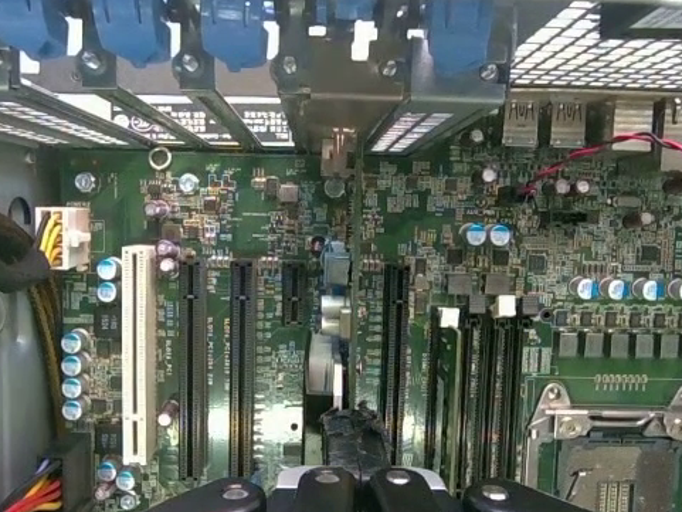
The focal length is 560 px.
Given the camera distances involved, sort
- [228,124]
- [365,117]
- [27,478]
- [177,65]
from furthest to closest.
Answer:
[27,478] > [228,124] > [365,117] > [177,65]

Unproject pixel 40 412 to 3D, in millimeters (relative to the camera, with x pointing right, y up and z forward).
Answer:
(-121, -63, 219)

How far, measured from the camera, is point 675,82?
7.22 inches

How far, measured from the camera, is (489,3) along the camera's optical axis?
98 millimetres

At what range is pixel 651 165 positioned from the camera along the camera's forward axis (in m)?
0.206

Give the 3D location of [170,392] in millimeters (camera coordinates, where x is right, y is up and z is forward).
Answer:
(-70, -56, 226)

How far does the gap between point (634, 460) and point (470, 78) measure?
19.6 centimetres

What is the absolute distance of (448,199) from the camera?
0.226 metres

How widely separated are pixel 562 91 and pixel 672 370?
129 mm

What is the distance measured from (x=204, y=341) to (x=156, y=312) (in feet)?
0.074

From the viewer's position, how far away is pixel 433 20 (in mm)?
102

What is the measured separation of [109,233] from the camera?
0.221 metres

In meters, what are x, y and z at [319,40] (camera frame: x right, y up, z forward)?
(-0.004, 0.044, 0.113)

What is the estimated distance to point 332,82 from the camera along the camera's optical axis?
0.376 feet

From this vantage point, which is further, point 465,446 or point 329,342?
point 465,446

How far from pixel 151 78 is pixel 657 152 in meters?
0.174

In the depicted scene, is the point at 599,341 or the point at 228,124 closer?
the point at 228,124

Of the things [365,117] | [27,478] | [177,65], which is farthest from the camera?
[27,478]

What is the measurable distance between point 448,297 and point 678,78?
0.108 m

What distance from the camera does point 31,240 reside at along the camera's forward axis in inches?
7.67

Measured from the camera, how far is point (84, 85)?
11.4 cm

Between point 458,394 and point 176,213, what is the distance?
0.136 m

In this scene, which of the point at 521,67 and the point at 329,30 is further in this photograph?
the point at 521,67
